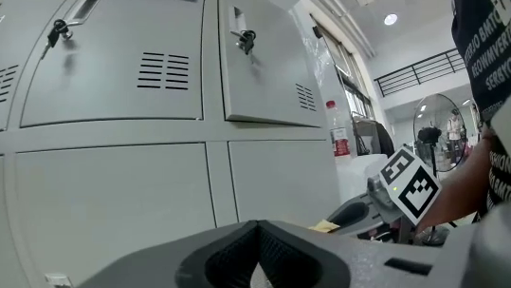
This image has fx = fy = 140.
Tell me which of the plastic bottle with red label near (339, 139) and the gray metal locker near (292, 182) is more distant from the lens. The plastic bottle with red label
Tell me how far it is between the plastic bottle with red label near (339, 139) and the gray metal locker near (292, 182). About 296 millimetres
